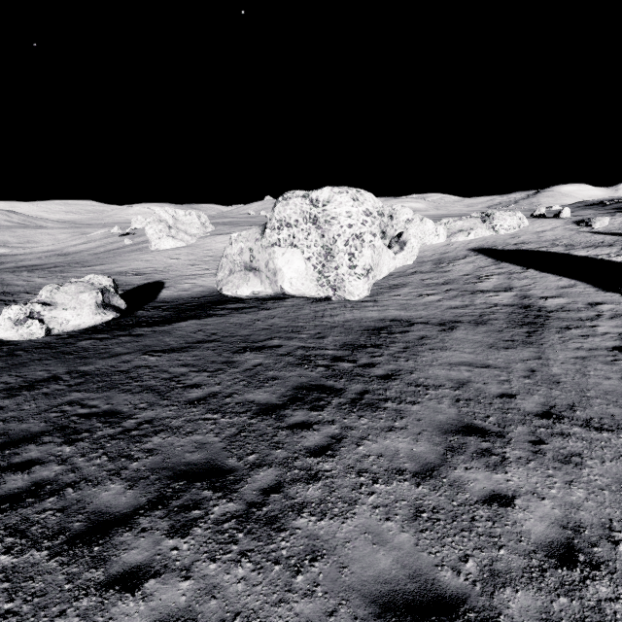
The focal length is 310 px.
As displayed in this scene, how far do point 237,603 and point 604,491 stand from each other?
637cm

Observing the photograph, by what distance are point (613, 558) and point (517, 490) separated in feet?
4.39

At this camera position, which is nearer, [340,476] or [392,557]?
[392,557]

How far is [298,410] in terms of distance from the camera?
8219 mm

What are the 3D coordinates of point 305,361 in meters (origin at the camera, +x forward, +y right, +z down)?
(11.50, -0.20, 1.85)

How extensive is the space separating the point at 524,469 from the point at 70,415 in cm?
1074

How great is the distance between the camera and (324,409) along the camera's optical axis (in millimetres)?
8227

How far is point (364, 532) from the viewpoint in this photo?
15.8ft

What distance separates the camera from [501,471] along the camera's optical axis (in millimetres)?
6004

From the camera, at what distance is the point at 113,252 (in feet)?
218

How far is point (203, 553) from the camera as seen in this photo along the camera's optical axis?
4.54m

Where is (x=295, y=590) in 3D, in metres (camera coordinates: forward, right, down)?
(4.05, -0.20, 3.64)

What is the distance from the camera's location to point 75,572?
430 cm

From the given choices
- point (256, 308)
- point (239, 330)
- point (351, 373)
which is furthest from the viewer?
point (256, 308)

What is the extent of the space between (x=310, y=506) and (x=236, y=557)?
1.35 meters

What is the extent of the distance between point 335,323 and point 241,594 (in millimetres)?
12719

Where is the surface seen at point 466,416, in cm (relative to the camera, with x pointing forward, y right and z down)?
(781, 389, 265)

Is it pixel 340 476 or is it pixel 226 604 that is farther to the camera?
pixel 340 476

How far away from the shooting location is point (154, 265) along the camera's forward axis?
46.4 metres

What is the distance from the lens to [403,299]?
20031 millimetres

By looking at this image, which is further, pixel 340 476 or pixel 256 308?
pixel 256 308

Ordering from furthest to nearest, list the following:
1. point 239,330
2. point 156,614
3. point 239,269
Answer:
point 239,269
point 239,330
point 156,614

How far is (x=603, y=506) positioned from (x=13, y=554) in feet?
30.5
